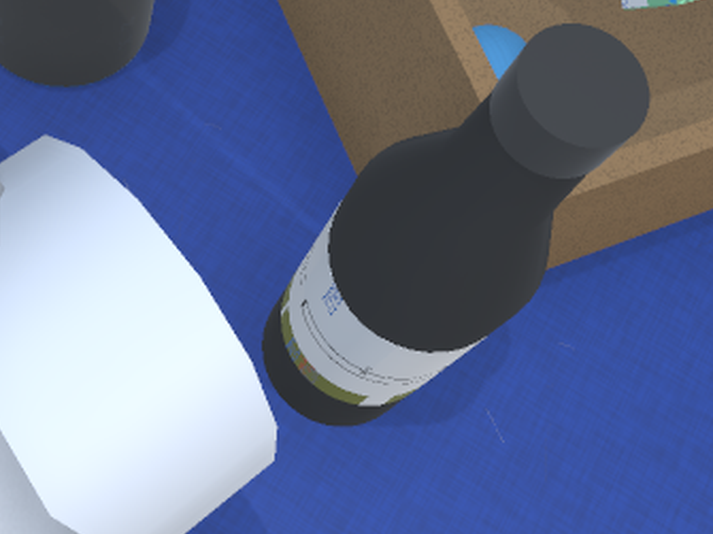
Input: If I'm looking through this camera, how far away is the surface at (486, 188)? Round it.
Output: 29cm
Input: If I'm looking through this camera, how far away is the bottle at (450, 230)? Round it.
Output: 31cm
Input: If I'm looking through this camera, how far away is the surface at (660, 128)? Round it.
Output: 54cm
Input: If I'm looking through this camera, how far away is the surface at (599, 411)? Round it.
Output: 50cm
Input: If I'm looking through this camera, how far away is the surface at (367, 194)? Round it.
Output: 34cm
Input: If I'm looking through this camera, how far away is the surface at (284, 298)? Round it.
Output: 43cm
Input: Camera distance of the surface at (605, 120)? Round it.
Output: 26cm
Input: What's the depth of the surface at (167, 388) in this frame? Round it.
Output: 23cm
